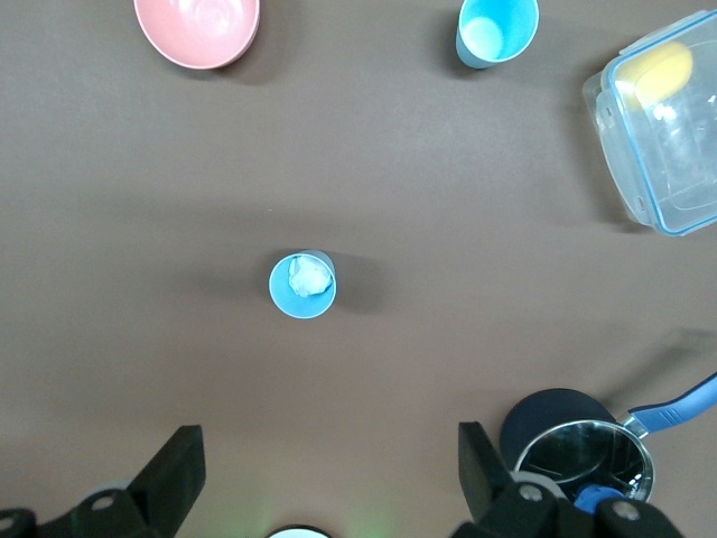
how far to the blue cup at (299, 307) from the fingertips
Give it in cm.
37.2
